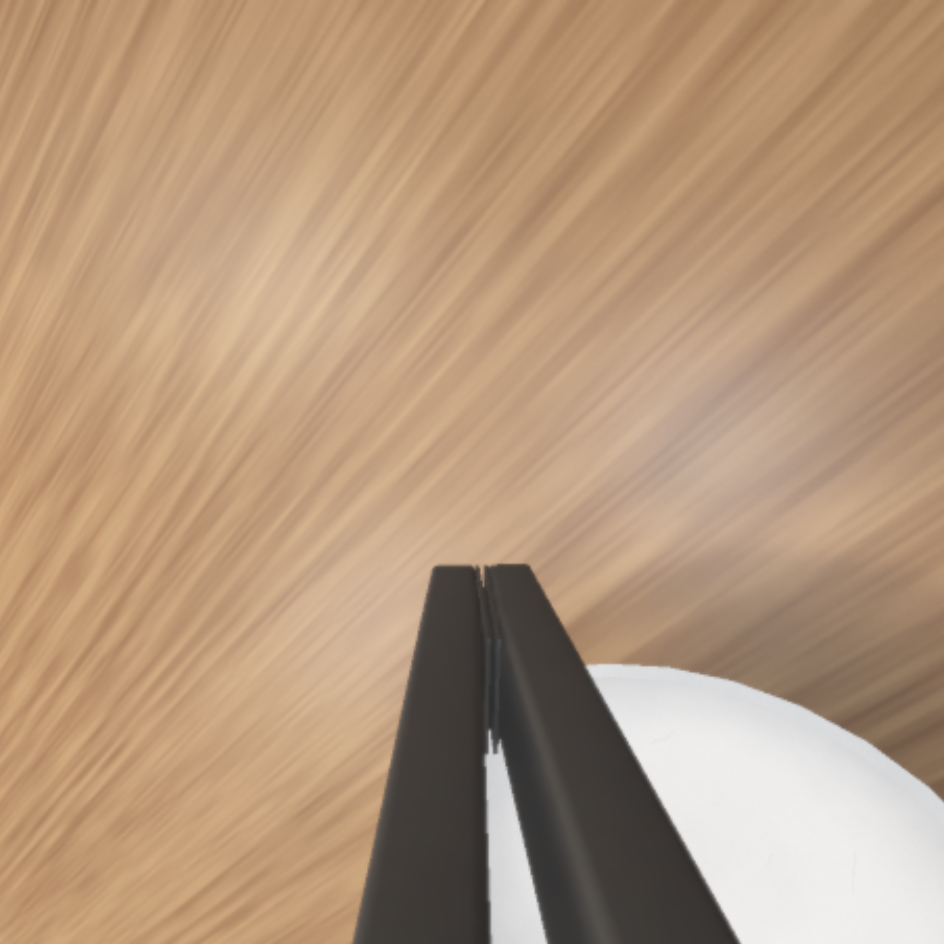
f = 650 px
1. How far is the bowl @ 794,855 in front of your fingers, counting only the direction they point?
0.005m.
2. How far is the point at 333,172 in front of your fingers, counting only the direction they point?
0.093m.
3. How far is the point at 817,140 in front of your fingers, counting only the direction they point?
0.044m.
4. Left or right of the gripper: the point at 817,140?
Right.
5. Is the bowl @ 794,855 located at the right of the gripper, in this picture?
Yes.
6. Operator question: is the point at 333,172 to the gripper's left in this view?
Yes.
